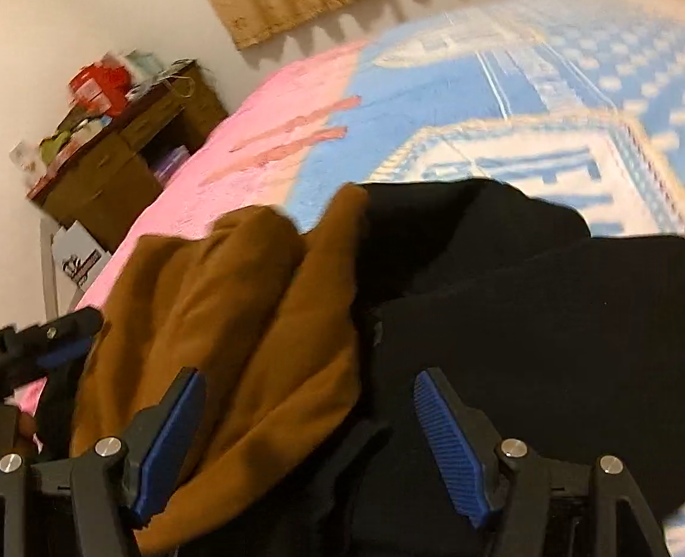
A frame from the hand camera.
Q: Kindly provide the distance between the point at (264, 161) and the point at (361, 158). (Unit: centimetres)
A: 18.4 cm
Q: So how far away from us is the point at (361, 158) in this picture in centimetres?
A: 39.2 cm
Q: The point at (236, 309) from the point at (201, 59), distance in centimetres?
A: 214.3 cm
Q: i need the depth for the point at (201, 59)
(Unit: centimetres)
A: 173.0 cm
Q: Which of the point at (236, 309) and the point at (264, 161) is at the front, depth-wise?
A: The point at (236, 309)
Q: In this picture, how far from the camera is the point at (172, 152) in centimetres?
A: 169.0 cm
Q: How far is the point at (350, 237) from where the picture was taken in centimetres?
A: 19.4 cm
Q: What's the range from the camera to the point at (256, 367) in centimetres?
A: 16.1 cm
